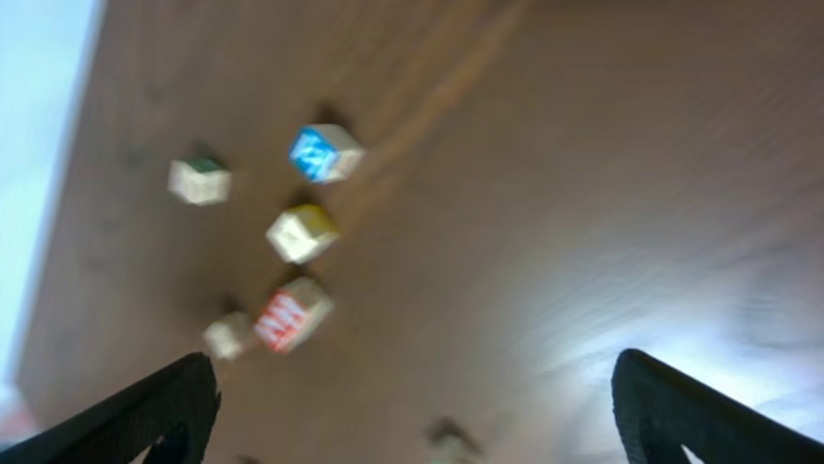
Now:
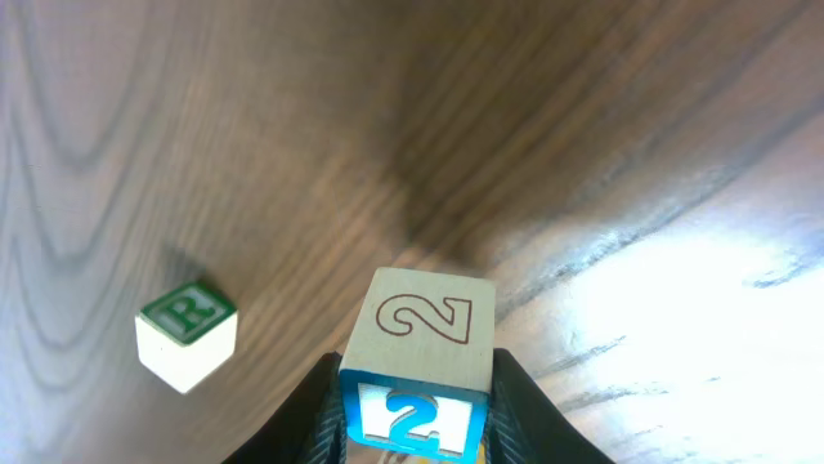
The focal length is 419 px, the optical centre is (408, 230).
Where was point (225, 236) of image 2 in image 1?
[226, 127]
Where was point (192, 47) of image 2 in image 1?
[224, 36]
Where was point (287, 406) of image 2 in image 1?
on the gripper
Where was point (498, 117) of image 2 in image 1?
[330, 63]
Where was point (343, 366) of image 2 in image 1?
on the gripper
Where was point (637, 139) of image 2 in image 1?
[369, 70]
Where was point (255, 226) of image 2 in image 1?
[241, 120]
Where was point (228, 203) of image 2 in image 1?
[230, 109]
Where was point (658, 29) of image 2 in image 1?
[369, 33]
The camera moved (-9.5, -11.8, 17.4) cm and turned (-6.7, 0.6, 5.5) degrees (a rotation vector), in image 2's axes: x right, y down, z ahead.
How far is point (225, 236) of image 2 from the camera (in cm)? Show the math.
In image 1: (226, 127)
Lens distortion: small
With the camera's turn undone = (226, 127) rotated by (6.7, -0.6, -5.5) degrees = (203, 92)
Disparity in y = 92 - 236 = -144 px
Pixels from centre = 92 - 230 = -138 px
Depth = (focal length * move down - pixels from centre * move ahead) / disparity = (419 * (-11.8) - (-138) * 17.4) / (-144) = (-4944.2 - (-2401.2)) / (-144) = -2543 / (-144) = 17.7 cm
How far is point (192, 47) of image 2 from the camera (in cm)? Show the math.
In image 1: (224, 36)
Lens distortion: small
With the camera's turn undone = (224, 36) rotated by (6.7, -0.6, -5.5) degrees = (186, -8)
Disparity in y = -8 - 47 = -55 px
Pixels from centre = -8 - 230 = -238 px
Depth = (focal length * move down - pixels from centre * move ahead) / disparity = (419 * (-11.8) - (-238) * 17.4) / (-55) = (-4944.2 - (-4141.2)) / (-55) = -803 / (-55) = 14.6 cm
